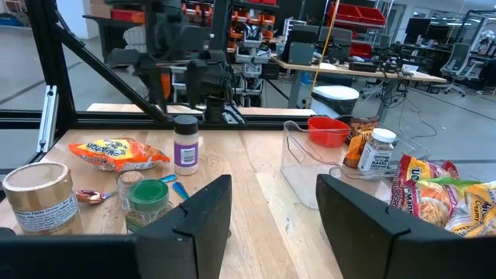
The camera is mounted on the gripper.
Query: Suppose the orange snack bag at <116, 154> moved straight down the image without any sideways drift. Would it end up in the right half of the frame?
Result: No
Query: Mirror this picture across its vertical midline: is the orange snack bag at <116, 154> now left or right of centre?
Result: Right
